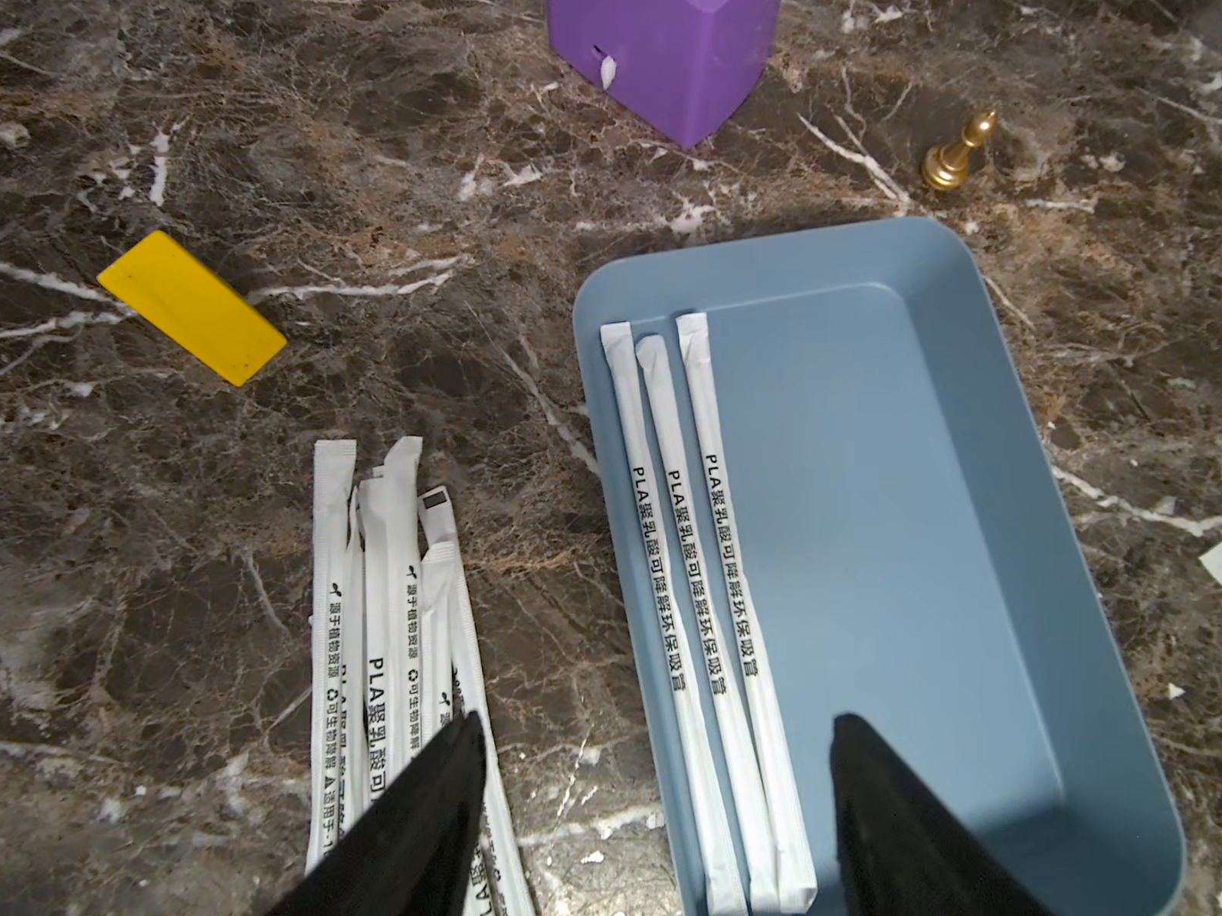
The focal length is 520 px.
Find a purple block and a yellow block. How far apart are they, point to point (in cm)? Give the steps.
Purple block: at (691, 49), depth ≈ 23.8 cm
Yellow block: at (155, 279), depth ≈ 20.7 cm
Gap in the image plane ≈ 24.4 cm
Depth gap = 23.8 − 20.7 = 3.1 cm
Total distance = √(gap in the image plane² + depth gap²) = √(24.4² + 3.1²) = 24.6 cm
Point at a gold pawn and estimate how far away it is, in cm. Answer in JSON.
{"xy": [946, 164], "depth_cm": 28.3}
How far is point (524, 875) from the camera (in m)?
0.201
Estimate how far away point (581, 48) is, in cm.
27.5
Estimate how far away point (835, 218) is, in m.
0.283
